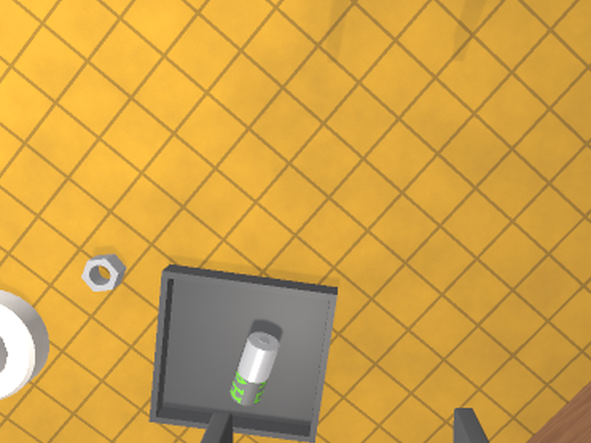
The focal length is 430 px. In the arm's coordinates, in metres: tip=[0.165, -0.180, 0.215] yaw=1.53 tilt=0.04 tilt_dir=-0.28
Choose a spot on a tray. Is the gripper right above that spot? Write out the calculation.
Tray: at (215, 343)
Where the gripper would land: (343, 237)
Offset right in the image ≈ -0.107 m
Offset up in the image ≈ -0.089 m
Image right, in the arm's axes = (cos(yaw), sin(yaw)) = (cos(1.53), sin(1.53)) = (0.041, 0.999)
Image up, in the arm's axes = (-sin(yaw), cos(yaw)) = (-0.999, 0.041)
Move = offset right × image right + offset up × image up = -0.107 × (0.041, 0.999) + (-0.089) × (-0.999, 0.041) = (0.085, -0.111) m
Target = tip + move = (0.165, -0.180) + (0.085, -0.111) = (0.250, -0.291) m
Length of the move = √(0.085² + (-0.111)²) = 0.140 m
Lined up (within 0.02 m)? 0.140 ≥ 0.02, so no
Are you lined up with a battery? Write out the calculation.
Battery: at (254, 368)
Where the gripper would land: (343, 237)
Offset right in the image ≈ -0.070 m
Offset up in the image ≈ -0.097 m
Image right, in the arm's axes = (cos(yaw), sin(yaw)) = (cos(1.53), sin(1.53)) = (0.041, 0.999)
Image up, in the arm's axes = (-sin(yaw), cos(yaw)) = (-0.999, 0.041)
Move = offset right × image right + offset up × image up = -0.070 × (0.041, 0.999) + (-0.097) × (-0.999, 0.041) = (0.094, -0.074) m
Target = tip + move = (0.165, -0.180) + (0.094, -0.074) = (0.259, -0.254) m
Length of the move = √(0.094² + (-0.074)²) = 0.120 m
Lined up (within 0.02 m)? 0.120 ≥ 0.02, so no
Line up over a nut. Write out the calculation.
Nut: at (97, 279)
Where the gripper would land: (343, 237)
Offset right in the image ≈ -0.198 m
Offset up in the image ≈ -0.031 m
Image right, in the arm's axes = (cos(yaw), sin(yaw)) = (cos(1.53), sin(1.53)) = (0.041, 0.999)
Image up, in the arm's axes = (-sin(yaw), cos(yaw)) = (-0.999, 0.041)
Move = offset right × image right + offset up × image up = -0.198 × (0.041, 0.999) + (-0.031) × (-0.999, 0.041) = (0.023, -0.199) m
Target = tip + move = (0.165, -0.180) + (0.023, -0.199) = (0.188, -0.379) m
Length of the move = √(0.023² + (-0.199)²) = 0.200 m
Already lined up (within 0.02 m)? 0.200 ≥ 0.02, so no
